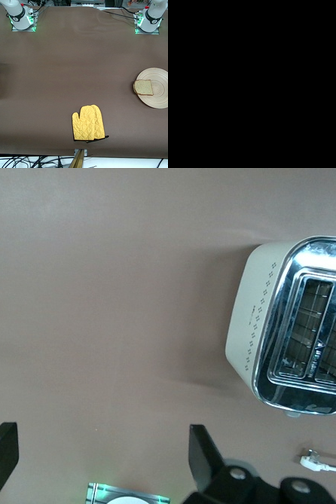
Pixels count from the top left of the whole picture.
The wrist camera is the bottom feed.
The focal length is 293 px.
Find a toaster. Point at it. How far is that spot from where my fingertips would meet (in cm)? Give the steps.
Where the fingertips would meet: pixel (106, 430), depth ≈ 16.4 cm
Toaster: pixel (297, 346), depth ≈ 42.6 cm
Ahead = object depth − fingertip depth = 42.6 − 16.4 = 26.2 cm
Right of the fingertips ≈ 26.4 cm
Down from the fingertips ≈ -2.8 cm
Straight-line distance = √(ahead² + right² + down²) = √(26.2² + 26.4² + (-2.8)²) = 37.3 cm
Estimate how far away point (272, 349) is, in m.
0.412
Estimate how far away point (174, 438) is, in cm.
64.6
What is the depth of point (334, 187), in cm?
51.8
